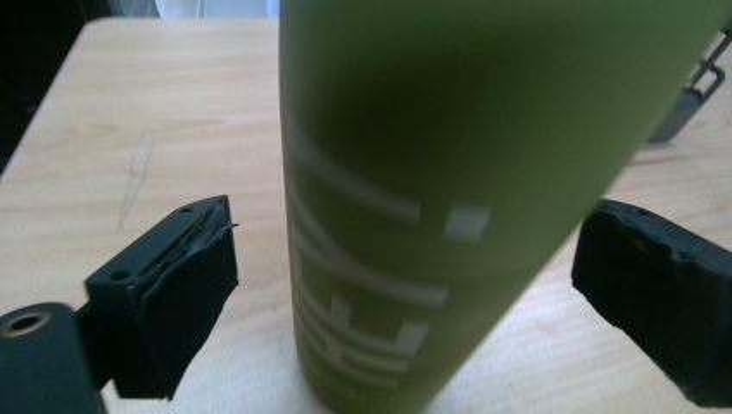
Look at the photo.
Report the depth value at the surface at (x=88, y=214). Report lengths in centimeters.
21.6 cm

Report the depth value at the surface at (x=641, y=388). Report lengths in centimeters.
17.6 cm

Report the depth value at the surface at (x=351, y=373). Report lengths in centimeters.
12.0 cm

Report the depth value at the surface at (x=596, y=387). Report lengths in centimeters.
17.5 cm

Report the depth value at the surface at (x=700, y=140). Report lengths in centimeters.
32.8 cm

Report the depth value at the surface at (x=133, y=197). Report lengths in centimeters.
22.7 cm

